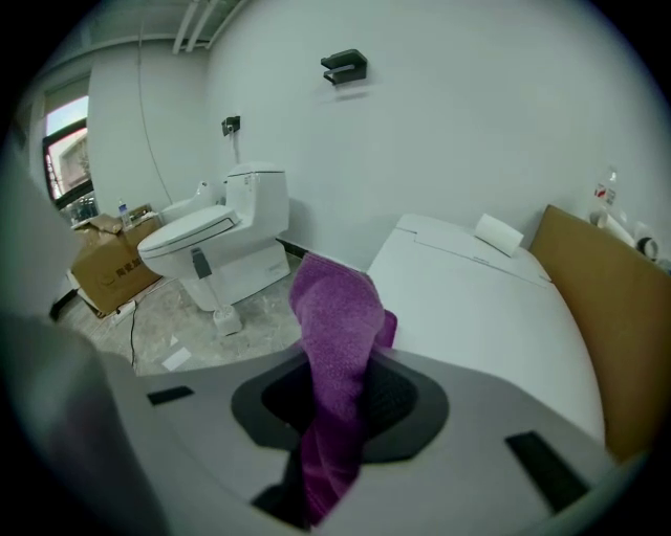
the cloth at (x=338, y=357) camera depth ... 8 cm
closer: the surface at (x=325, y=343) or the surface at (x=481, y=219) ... the surface at (x=325, y=343)
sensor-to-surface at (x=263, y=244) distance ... 77 cm
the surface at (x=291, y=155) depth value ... 76 cm
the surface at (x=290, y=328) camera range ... 66 cm
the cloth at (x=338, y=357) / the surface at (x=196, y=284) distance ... 79 cm
